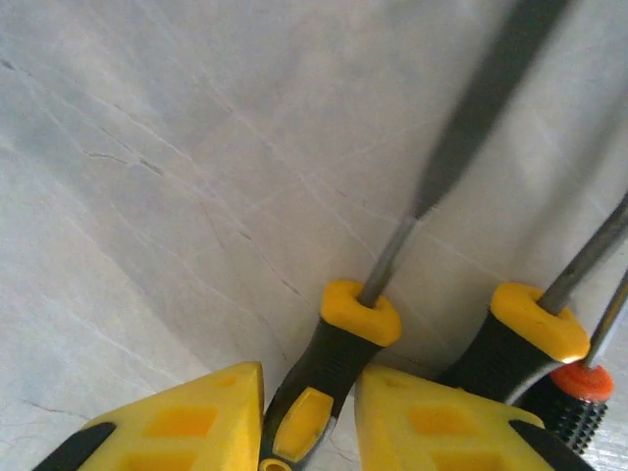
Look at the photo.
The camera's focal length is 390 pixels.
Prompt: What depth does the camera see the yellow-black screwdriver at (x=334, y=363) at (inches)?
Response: Somewhere near 3.1 inches.

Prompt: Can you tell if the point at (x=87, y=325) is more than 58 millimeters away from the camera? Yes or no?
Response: yes

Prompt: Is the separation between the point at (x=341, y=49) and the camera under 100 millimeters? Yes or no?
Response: yes

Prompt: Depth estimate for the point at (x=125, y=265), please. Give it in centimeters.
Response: Approximately 9.2 centimeters.

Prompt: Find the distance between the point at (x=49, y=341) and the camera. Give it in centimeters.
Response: I'd estimate 10.9 centimeters.

